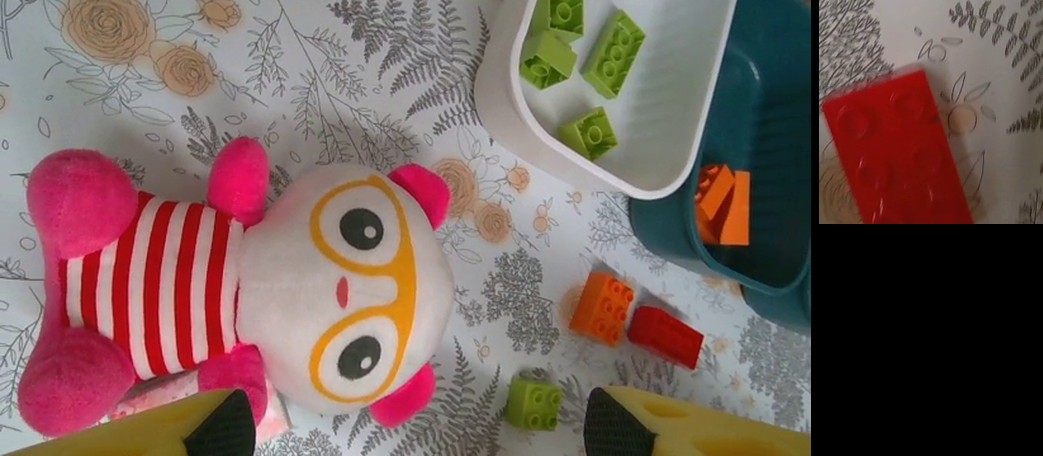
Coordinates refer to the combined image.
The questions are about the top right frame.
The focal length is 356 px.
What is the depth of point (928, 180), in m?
0.104
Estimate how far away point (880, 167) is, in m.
0.102
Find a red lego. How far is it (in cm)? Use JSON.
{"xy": [905, 180], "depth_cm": 10.4}
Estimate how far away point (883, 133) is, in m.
0.100
